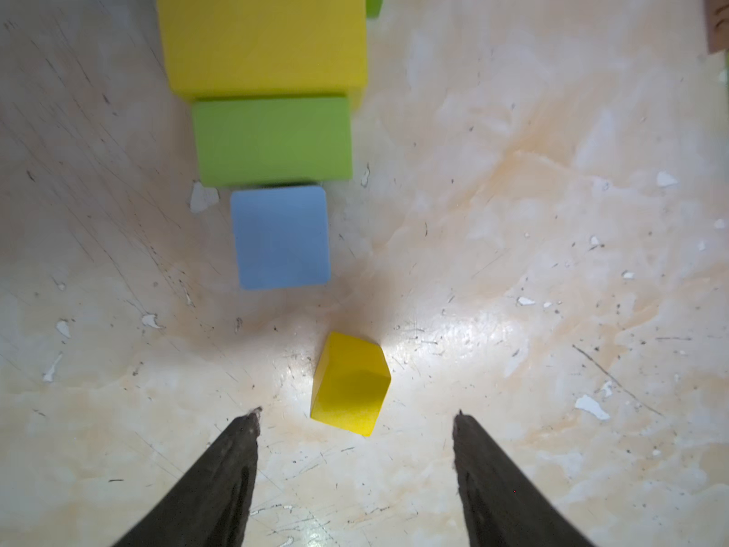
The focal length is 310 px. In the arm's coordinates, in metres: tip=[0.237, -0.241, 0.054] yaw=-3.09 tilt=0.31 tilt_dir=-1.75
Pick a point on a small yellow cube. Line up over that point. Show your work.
Small yellow cube: pixel (351, 384)
Spot straight below the gripper: (344, 397)
Gap right in the picture ≈ 0.002 m
Gap up in the picture ≈ 0.005 m
Picture right, in the arm's axes = (cos(yaw), sin(yaw)) = (cos(-3.09), sin(-3.09)) = (-0.999, -0.052)
Picture up, in the arm's axes = (-sin(yaw), cos(yaw)) = (0.052, -0.999)
Move = gap right × picture right + gap up × picture up = 0.002 × (-0.999, -0.052) + 0.005 × (0.052, -0.999) = (-0.002, -0.005) m
Target = tip + move = (0.237, -0.241) + (-0.002, -0.005) = (0.235, -0.246) m
Distance to move = √((-0.002)² + (-0.005)²) = 0.005 m
Lined up before moving (within 0.02 m)? 0.005 < 0.02, so yes
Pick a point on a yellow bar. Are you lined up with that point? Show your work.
Yellow bar: pixel (262, 44)
Spot straight below the gripper: (344, 397)
Gap right in the picture ≈ -0.024 m
Gap up in the picture ≈ 0.109 m
Picture right, in the arm's axes = (cos(yaw), sin(yaw)) = (cos(-3.09), sin(-3.09)) = (-0.999, -0.052)
Picture up, in the arm's axes = (-sin(yaw), cos(yaw)) = (0.052, -0.999)
Move = gap right × picture right + gap up × picture up = -0.024 × (-0.999, -0.052) + 0.109 × (0.052, -0.999) = (0.030, -0.108) m
Target = tip + move = (0.237, -0.241) + (0.030, -0.108) = (0.267, -0.349) m
Distance to move = √(0.030² + (-0.108)²) = 0.112 m
Lined up (within 0.02 m)? 0.112 ≥ 0.02, so no
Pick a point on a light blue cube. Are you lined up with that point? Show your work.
Light blue cube: pixel (282, 238)
Spot straight below the gripper: (344, 397)
Gap right in the picture ≈ -0.020 m
Gap up in the picture ≈ 0.056 m
Picture right, in the arm's axes = (cos(yaw), sin(yaw)) = (cos(-3.09), sin(-3.09)) = (-0.999, -0.052)
Picture up, in the arm's axes = (-sin(yaw), cos(yaw)) = (0.052, -0.999)
Move = gap right × picture right + gap up × picture up = -0.020 × (-0.999, -0.052) + 0.056 × (0.052, -0.999) = (0.023, -0.055) m
Target = tip + move = (0.237, -0.241) + (0.023, -0.055) = (0.260, -0.296) m
Distance to move = √(0.023² + (-0.055)²) = 0.060 m
Lined up (within 0.02 m)? 0.060 ≥ 0.02, so no
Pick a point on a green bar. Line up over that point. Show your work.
Green bar: pixel (273, 142)
Spot straight below the gripper: (344, 397)
Gap right in the picture ≈ -0.023 m
Gap up in the picture ≈ 0.084 m
Picture right, in the arm's axes = (cos(yaw), sin(yaw)) = (cos(-3.09), sin(-3.09)) = (-0.999, -0.052)
Picture up, in the arm's axes = (-sin(yaw), cos(yaw)) = (0.052, -0.999)
Move = gap right × picture right + gap up × picture up = -0.023 × (-0.999, -0.052) + 0.084 × (0.052, -0.999) = (0.027, -0.083) m
Target = tip + move = (0.237, -0.241) + (0.027, -0.083) = (0.264, -0.324) m
Distance to move = √(0.027² + (-0.083)²) = 0.087 m
Lined up before moving (within 0.02 m)? 0.087 ≥ 0.02, so no
